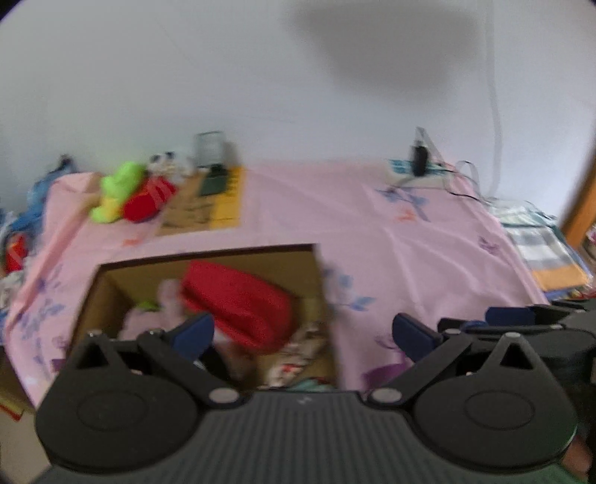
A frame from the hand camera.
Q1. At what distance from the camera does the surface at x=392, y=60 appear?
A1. It's roughly 52.1 centimetres from the lens.

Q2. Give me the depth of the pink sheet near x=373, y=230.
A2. Roughly 51.4 centimetres.

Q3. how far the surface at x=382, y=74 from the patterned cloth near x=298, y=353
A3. My estimate is 61.4 centimetres.

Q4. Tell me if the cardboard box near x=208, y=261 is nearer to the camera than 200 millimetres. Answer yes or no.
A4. no

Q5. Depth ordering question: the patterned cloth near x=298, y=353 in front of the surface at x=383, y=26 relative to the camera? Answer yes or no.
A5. yes

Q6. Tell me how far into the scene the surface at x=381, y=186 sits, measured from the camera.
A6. It's roughly 62.3 centimetres from the lens.

